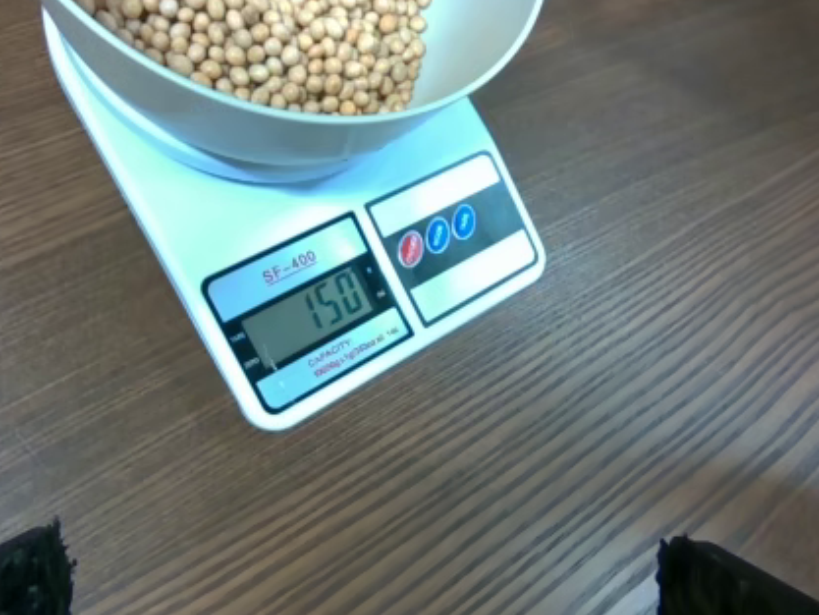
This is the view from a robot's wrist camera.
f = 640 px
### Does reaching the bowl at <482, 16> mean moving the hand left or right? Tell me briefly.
Relative to my fingers, the bowl at <482, 16> is on my right.

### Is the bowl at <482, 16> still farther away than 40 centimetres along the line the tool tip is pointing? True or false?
false

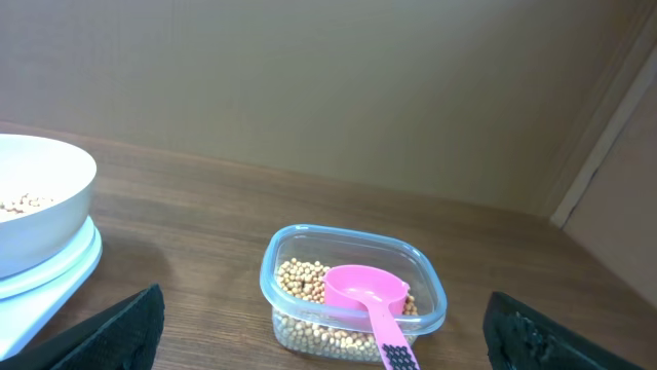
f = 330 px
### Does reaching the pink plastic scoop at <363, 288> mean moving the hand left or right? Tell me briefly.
Relative to my fingers, the pink plastic scoop at <363, 288> is on my right.

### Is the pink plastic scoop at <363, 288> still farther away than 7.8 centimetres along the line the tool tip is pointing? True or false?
true

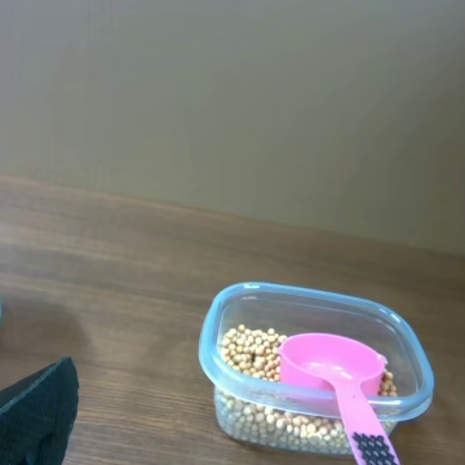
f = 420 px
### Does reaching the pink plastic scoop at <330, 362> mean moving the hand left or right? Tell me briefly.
Relative to my fingers, the pink plastic scoop at <330, 362> is on my right.

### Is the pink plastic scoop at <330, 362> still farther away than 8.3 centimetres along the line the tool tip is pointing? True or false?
true

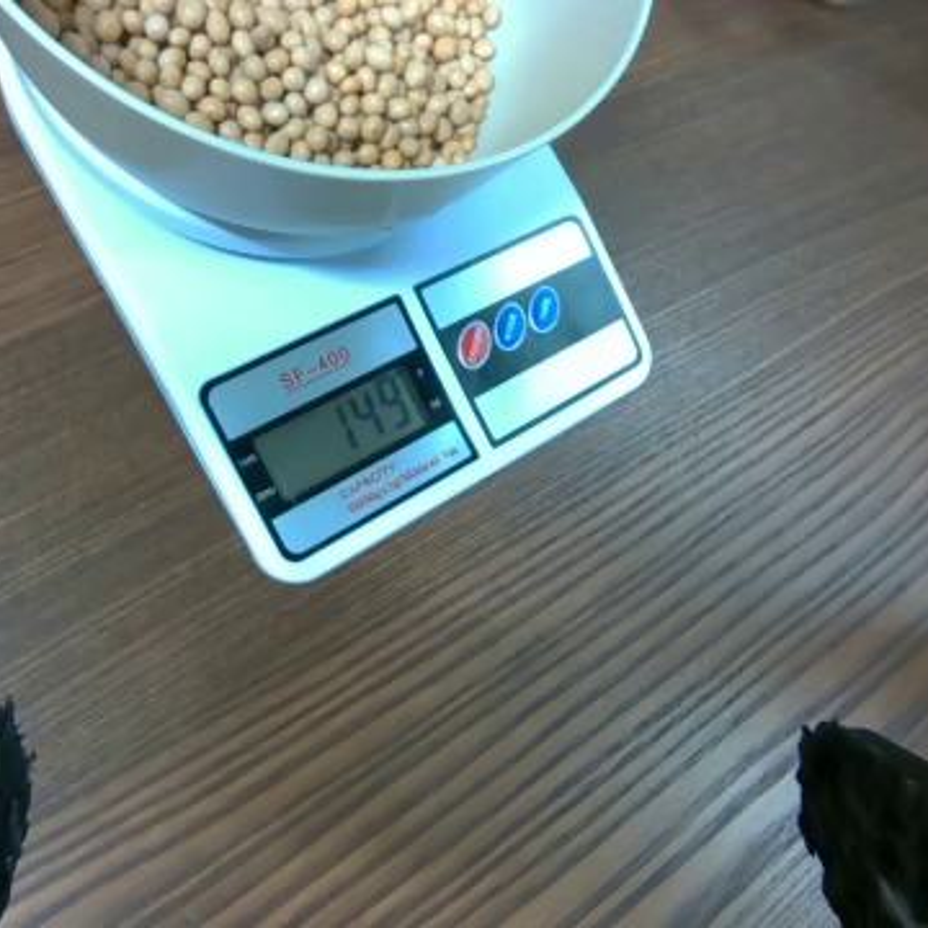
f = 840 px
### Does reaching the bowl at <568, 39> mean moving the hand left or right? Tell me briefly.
Relative to my fingers, the bowl at <568, 39> is on my right.

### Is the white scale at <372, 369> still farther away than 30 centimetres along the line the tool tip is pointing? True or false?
false

